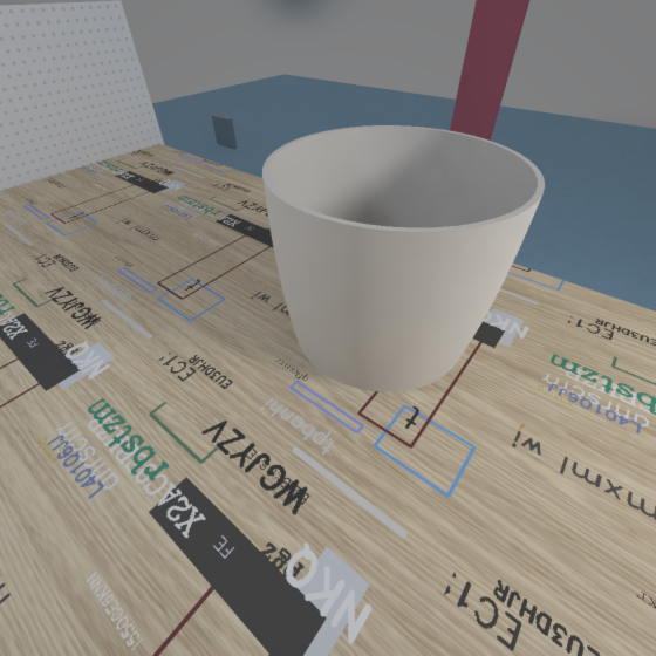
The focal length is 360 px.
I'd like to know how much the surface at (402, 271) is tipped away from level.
89°
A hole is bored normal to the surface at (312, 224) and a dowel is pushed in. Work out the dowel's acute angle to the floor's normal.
90°
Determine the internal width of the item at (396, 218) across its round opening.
8.7 inches
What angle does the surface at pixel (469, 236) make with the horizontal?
90°
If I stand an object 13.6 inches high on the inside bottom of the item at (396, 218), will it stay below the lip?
nope
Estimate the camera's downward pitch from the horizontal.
44°
